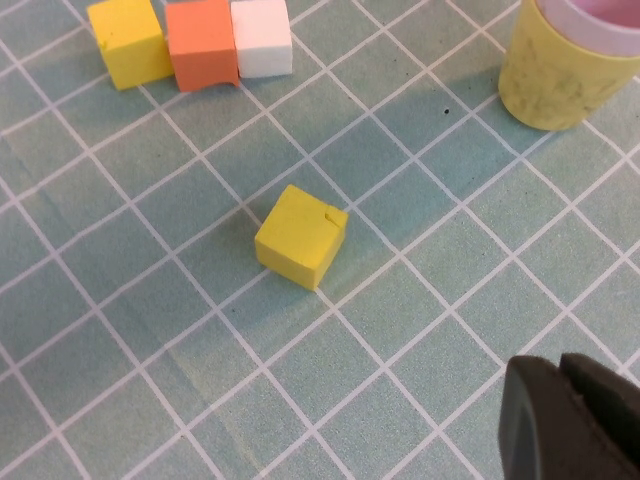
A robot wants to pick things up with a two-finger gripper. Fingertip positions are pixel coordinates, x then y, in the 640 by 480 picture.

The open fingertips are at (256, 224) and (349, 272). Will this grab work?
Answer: Yes

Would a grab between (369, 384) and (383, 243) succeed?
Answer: No

